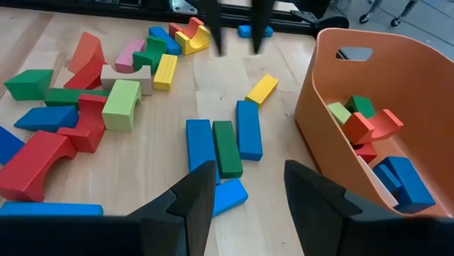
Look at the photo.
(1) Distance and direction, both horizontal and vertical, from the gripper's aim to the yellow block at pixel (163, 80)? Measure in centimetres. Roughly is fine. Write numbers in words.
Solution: Left ten centimetres, then up one centimetre.
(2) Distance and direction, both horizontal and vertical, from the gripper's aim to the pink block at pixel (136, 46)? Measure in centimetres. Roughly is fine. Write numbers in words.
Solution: Left sixteen centimetres, then up five centimetres.
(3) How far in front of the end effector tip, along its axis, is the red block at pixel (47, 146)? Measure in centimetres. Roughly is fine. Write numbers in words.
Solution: Nine centimetres.
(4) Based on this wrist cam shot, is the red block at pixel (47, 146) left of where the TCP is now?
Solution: Yep.
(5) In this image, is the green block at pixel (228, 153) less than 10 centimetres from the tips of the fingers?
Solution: Nope.
